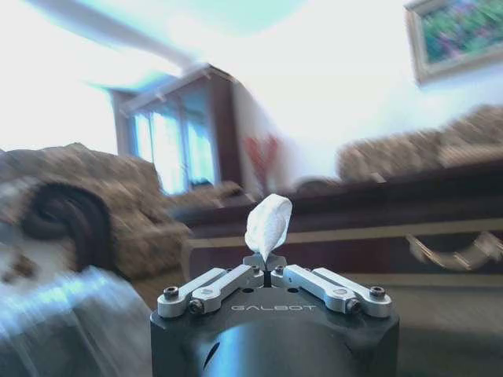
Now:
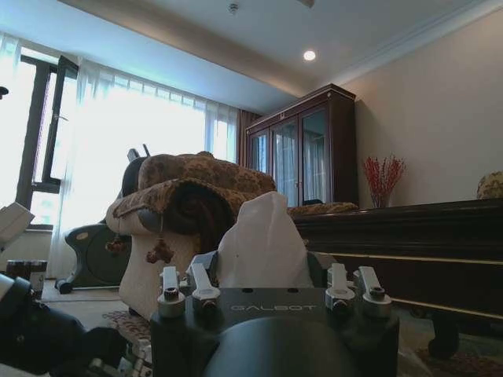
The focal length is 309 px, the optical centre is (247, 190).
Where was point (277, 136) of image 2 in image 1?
[156, 116]
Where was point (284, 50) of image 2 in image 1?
[156, 25]
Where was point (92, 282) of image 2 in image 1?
out of view
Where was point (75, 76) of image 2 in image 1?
out of view
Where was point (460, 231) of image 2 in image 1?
[319, 212]
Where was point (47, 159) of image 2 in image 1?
out of view
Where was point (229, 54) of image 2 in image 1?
[92, 25]
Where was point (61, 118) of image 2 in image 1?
out of view
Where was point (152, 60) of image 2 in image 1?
out of view
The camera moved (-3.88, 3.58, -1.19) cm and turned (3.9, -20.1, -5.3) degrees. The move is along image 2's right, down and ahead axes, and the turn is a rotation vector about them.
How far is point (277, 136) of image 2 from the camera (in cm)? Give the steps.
Same point in image 1: (156, 116)
Lens distortion: small
Corrected for the turn = (156, 116) rotated by (-3.9, 20.1, 5.3) degrees = (273, 138)
Disparity in x = 273 - 277 = -4 px, too small to triangulate
Depth: about 390.2 cm
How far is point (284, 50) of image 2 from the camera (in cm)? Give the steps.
Same point in image 1: (156, 25)
Lens distortion: small
Corrected for the turn = (156, 25) rotated by (-3.9, 20.1, 5.3) degrees = (282, 53)
Disparity in y = 53 - 50 = 3 px, too small to triangulate
Depth: about 339.2 cm
